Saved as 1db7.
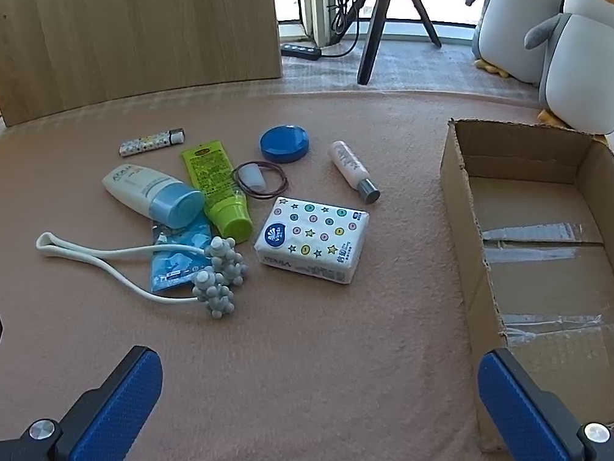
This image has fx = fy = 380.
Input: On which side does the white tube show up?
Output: Left
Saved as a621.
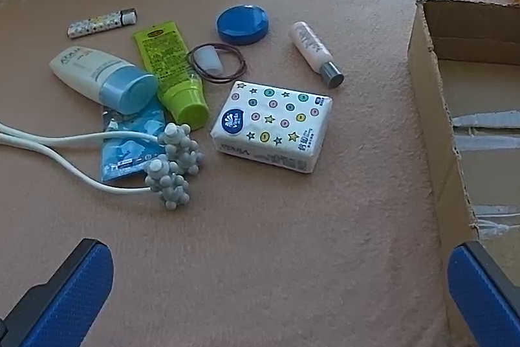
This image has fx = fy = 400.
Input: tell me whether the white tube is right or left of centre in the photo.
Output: Left
